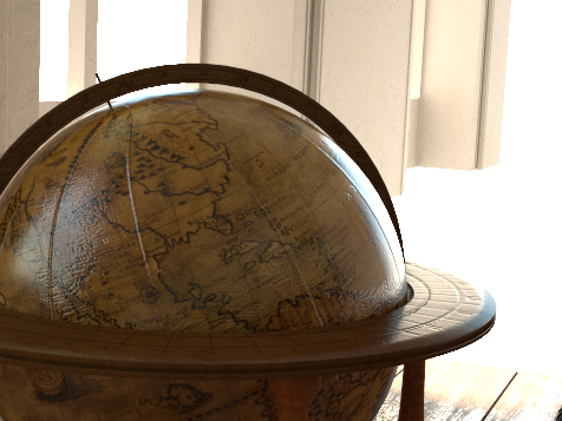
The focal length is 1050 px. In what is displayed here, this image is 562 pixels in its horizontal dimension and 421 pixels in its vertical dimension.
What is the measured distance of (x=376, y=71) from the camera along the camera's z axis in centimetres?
1163

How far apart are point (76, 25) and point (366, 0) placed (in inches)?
156

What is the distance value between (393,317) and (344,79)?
8.86 meters

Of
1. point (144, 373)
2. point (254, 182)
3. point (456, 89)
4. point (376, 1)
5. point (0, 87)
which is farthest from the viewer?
point (456, 89)

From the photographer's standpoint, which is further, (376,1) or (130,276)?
(376,1)

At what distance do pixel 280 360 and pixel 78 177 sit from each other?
1.81ft

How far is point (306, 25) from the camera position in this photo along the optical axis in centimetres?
983

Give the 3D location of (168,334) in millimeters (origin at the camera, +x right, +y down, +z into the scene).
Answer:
(-190, 209, 1778)

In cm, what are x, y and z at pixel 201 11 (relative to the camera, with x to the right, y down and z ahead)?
(-74, -186, 982)

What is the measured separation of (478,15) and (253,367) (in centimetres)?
1578

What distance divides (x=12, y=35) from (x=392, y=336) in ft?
14.9

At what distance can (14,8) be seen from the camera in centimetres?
585

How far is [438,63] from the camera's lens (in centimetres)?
1704

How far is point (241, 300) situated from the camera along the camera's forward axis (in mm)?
1823

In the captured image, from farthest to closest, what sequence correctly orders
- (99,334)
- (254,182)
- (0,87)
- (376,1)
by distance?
1. (376,1)
2. (0,87)
3. (254,182)
4. (99,334)

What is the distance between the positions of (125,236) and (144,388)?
10.5 inches

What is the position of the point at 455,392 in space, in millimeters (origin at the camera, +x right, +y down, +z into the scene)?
(810, 846, 4837)

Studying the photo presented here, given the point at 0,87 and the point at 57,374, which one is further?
the point at 0,87

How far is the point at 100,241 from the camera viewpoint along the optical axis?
6.07 feet

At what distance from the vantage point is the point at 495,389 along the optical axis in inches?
193

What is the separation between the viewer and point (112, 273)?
1828 mm

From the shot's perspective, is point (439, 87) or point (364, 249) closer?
point (364, 249)

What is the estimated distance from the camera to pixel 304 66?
32.4 feet
